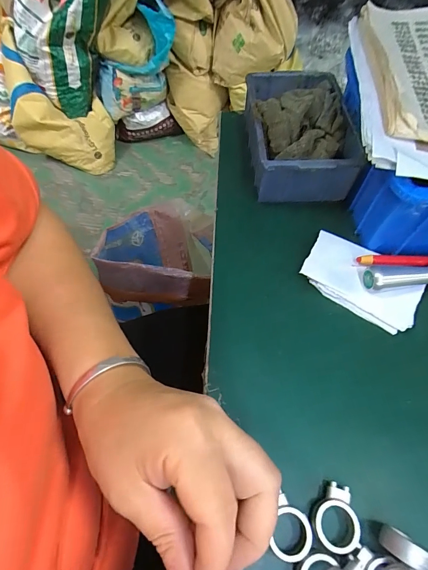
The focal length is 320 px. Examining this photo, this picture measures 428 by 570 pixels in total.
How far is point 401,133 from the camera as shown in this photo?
223 millimetres

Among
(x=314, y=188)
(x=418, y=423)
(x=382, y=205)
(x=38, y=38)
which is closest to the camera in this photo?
(x=418, y=423)

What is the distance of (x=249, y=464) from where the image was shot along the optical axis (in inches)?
5.98

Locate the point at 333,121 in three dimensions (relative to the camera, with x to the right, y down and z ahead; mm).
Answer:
(114, -155, 305)

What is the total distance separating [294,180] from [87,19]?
1442 millimetres

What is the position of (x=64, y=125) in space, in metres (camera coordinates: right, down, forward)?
(-0.597, -0.639, 1.286)

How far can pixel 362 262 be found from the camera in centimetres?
27.0

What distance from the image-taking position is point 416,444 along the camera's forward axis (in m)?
0.221

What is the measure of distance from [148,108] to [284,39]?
589mm

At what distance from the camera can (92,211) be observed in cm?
127.8

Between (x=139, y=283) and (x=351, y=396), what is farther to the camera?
(x=139, y=283)

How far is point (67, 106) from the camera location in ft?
4.399

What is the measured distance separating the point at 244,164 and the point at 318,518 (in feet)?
1.042

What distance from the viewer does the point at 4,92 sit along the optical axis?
1330 millimetres

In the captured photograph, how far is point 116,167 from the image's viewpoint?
137.4 cm

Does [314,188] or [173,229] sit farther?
[173,229]

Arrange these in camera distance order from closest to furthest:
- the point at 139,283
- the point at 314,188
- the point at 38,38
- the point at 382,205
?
the point at 382,205, the point at 314,188, the point at 139,283, the point at 38,38

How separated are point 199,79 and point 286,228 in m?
1.218

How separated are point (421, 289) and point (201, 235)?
43.3 cm

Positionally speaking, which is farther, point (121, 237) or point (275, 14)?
point (275, 14)

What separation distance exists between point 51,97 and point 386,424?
5.134ft

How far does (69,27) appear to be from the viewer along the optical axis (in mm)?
1163

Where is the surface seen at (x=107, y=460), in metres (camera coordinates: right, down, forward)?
(-0.052, 0.086, 0.157)
